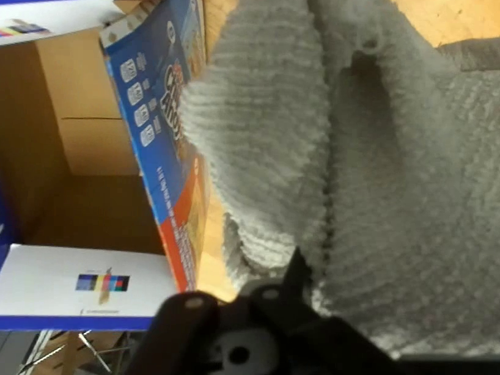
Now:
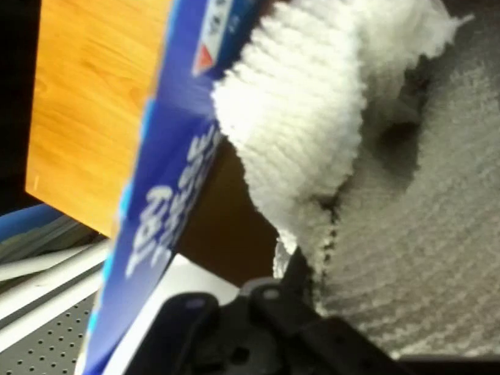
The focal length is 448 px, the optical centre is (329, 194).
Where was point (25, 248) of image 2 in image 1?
out of view
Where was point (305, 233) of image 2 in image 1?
moved
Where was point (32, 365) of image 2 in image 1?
out of view
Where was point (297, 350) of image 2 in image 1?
on the gripper
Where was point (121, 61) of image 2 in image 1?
out of view
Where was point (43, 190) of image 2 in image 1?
out of view
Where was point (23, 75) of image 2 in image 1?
out of view
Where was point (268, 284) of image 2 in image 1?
on the gripper
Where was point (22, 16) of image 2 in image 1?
out of view
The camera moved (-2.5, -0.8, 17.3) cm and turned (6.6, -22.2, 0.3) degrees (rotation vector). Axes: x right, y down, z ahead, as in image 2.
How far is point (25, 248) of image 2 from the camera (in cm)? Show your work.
Match in image 1: out of view, so can't triangulate
Depth by eye: about 101.6 cm
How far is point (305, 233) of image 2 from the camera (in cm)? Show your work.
Match in image 1: it moved, so can't triangulate
Depth by eye: about 14.7 cm
